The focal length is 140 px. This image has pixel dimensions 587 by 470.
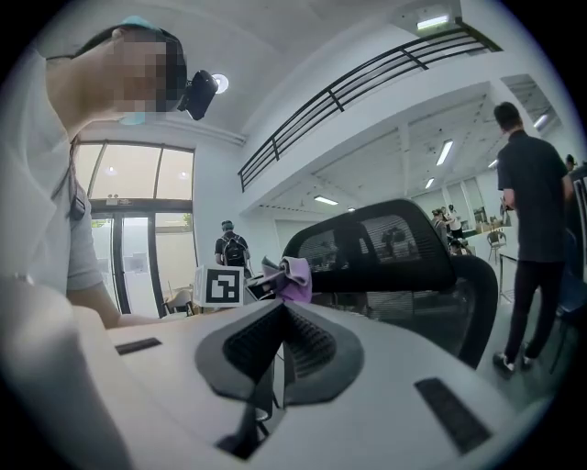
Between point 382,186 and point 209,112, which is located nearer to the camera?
point 209,112

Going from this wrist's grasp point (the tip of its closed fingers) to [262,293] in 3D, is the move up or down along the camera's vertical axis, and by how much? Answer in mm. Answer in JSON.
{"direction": "down", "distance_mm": 59}

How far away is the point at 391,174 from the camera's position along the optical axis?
2769 mm

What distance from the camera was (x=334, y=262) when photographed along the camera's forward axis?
0.866 ft

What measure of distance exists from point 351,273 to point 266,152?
296.5cm

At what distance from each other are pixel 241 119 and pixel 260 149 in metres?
1.15

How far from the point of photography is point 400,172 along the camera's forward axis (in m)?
2.64

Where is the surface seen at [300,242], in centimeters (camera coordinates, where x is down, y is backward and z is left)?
(2.5, -31.5, -2.9)

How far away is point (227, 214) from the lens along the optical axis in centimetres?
297.1

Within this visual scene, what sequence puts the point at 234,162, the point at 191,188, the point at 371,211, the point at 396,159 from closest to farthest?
the point at 371,211
the point at 396,159
the point at 191,188
the point at 234,162

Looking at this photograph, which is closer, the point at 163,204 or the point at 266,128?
the point at 163,204

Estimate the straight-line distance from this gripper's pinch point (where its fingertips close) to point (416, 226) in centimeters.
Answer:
19.7

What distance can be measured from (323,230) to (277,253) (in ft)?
11.61

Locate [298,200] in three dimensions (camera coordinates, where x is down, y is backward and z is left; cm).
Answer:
(-85.1, -372.2, -29.9)

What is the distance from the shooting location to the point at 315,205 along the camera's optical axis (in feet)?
14.11

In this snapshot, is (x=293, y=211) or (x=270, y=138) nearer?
(x=270, y=138)

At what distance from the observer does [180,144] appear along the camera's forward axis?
8.304ft

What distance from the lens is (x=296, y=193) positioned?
322.5 centimetres

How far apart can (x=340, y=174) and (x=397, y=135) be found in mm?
1293

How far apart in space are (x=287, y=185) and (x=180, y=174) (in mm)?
2451

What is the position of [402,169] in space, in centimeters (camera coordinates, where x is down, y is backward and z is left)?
(-144.3, -251.1, -265.2)

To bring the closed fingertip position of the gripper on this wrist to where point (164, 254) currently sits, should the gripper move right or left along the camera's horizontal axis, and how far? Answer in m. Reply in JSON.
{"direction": "left", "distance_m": 2.284}

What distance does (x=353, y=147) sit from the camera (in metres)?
1.61

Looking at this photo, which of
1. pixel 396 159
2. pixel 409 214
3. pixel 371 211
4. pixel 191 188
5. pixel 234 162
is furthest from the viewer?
pixel 234 162

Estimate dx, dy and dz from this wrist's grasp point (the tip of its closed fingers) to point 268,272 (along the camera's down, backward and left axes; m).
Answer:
(0.028, -0.164, 0.032)

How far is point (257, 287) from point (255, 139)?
144.50 inches

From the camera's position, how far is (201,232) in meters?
2.53
